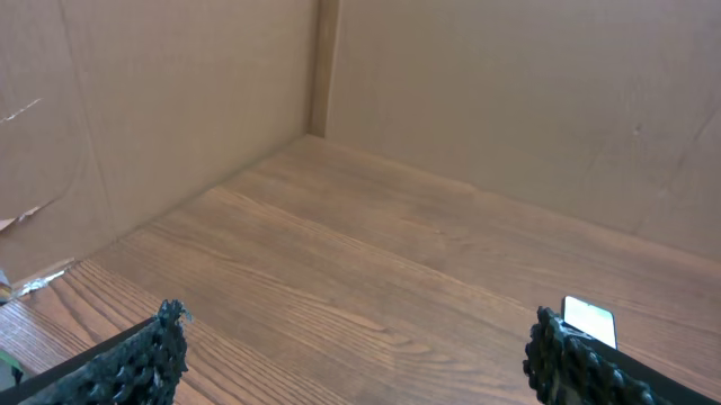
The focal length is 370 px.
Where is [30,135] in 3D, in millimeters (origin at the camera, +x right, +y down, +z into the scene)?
(-413, -84, 452)

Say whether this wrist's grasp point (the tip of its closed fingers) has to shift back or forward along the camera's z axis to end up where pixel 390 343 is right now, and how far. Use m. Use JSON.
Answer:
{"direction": "forward", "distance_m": 0.411}

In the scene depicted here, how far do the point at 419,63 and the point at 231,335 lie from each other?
71.5 centimetres

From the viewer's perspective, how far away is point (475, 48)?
0.81 meters

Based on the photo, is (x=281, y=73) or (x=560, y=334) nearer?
(x=560, y=334)

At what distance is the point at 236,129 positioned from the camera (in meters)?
0.80

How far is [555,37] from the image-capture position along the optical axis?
74.2 centimetres

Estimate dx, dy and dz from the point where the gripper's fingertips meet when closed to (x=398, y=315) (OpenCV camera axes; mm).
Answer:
(56, 136, 455)

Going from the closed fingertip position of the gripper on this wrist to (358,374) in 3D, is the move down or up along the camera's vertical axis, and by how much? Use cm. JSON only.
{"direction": "down", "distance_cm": 18.4}

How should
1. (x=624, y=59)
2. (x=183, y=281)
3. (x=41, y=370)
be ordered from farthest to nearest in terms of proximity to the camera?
(x=624, y=59) > (x=183, y=281) > (x=41, y=370)

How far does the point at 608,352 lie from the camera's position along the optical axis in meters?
0.07

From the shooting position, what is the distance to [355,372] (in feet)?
1.52

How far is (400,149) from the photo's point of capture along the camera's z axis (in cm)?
99.1

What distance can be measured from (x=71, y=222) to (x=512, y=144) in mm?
869

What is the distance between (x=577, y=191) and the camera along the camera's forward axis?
851 millimetres

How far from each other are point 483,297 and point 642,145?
0.50 m

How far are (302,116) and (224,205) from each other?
0.41m

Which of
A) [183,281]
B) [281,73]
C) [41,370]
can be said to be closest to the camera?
[41,370]

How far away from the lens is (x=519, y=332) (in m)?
0.55

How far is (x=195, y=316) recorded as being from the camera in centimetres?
50.5

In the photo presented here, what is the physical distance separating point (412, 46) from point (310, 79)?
1.000ft

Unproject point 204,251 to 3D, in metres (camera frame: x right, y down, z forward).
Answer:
(-0.264, 0.082, 0.613)

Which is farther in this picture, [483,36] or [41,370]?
[483,36]

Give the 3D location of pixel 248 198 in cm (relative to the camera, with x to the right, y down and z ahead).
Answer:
(-23.6, -0.9, 76.3)

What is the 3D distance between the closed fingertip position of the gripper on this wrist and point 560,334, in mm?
48

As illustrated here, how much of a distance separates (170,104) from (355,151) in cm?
50.6

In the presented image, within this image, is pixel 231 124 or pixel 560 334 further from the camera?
pixel 231 124
